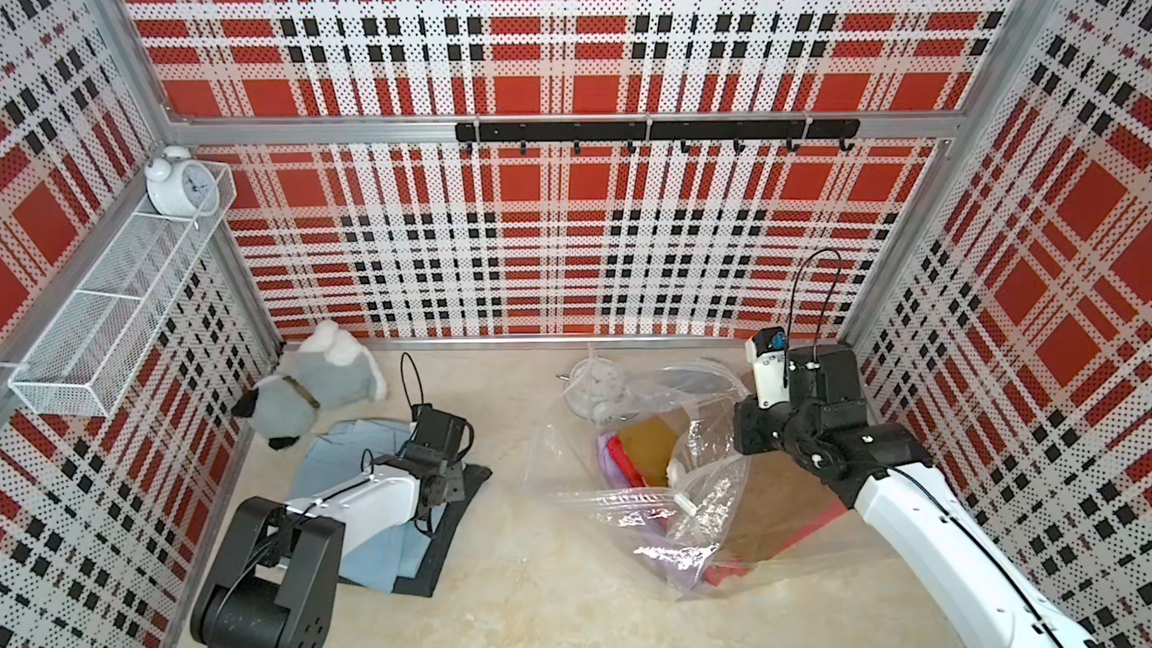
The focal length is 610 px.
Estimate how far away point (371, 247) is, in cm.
111.8
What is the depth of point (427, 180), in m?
1.008
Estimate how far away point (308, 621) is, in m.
0.487
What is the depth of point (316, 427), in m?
1.104
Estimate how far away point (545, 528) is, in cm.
97.5
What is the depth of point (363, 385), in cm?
107.9
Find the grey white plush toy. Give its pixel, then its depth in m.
(333, 365), 1.078 m
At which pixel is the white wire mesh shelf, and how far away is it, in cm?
(85, 363), 69.8 cm
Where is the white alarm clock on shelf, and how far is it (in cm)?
(178, 185), 81.1 cm
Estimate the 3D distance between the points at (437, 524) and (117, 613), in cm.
43.8
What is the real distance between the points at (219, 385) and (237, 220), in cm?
29.2
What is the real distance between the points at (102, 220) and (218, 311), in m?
0.308
